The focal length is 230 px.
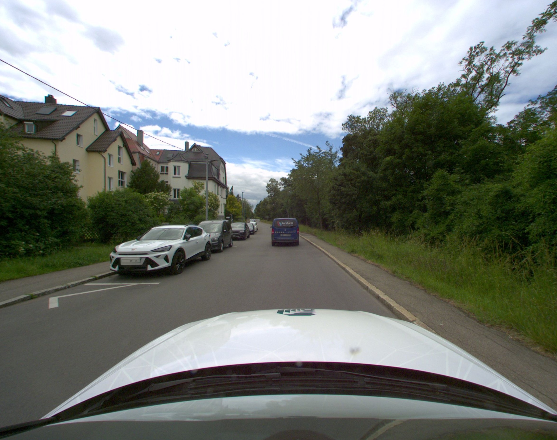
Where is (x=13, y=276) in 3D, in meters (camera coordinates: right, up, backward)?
(-5.33, -1.13, -5.04)

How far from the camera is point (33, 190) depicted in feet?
29.0

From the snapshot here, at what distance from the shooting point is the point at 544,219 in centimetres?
510

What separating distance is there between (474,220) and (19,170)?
50.4ft

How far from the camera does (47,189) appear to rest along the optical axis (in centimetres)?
985

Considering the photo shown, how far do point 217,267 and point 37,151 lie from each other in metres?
9.33

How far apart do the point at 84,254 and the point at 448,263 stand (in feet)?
35.5

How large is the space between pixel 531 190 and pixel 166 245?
31.5 ft

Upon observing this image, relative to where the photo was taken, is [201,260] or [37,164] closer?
[201,260]

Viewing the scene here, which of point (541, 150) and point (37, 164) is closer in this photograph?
point (541, 150)

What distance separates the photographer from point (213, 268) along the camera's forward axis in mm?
6690

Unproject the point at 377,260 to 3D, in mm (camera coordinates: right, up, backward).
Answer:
(3604, -1458, -8084)

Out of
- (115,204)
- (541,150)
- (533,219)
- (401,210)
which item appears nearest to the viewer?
(541,150)

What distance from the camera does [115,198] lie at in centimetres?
1356

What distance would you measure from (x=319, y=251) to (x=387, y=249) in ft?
9.84

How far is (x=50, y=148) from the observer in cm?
1008

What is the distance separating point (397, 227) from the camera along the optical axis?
654 inches

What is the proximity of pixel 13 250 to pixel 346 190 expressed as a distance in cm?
1873

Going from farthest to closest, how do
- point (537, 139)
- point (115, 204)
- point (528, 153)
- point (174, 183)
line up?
point (174, 183)
point (115, 204)
point (528, 153)
point (537, 139)

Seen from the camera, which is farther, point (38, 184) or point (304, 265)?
point (38, 184)

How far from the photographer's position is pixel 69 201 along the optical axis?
34.4 ft

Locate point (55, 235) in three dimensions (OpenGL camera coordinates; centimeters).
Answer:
(-904, -64, -1005)

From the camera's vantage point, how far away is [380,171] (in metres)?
18.4
